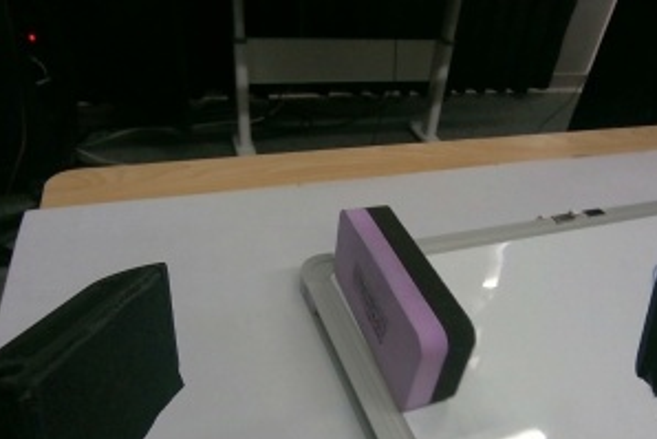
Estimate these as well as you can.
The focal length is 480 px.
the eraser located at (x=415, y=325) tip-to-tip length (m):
0.109
